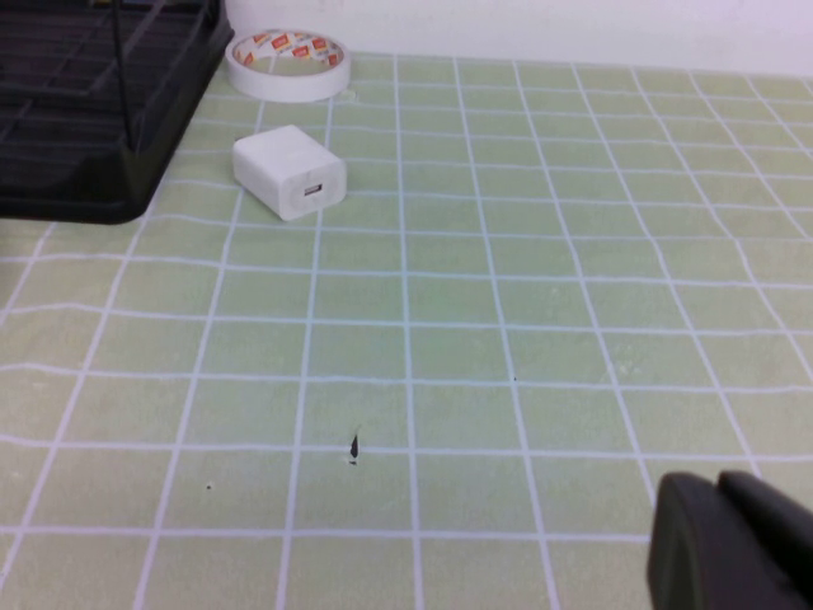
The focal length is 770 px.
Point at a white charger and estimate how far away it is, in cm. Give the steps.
Position in the image: (290, 172)
Endpoints: (249, 136), (331, 206)
Apparent size = sqrt((331 - 249)**2 + (206 - 136)**2) = 108 px
Real size ~ 6.5 cm
Distance from the camera = focal length * real size / apparent size = 770 * 6.5 / 108 = 46.3 cm
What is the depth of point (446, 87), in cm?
61.4
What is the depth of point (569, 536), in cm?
30.2
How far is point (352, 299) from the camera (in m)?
0.403
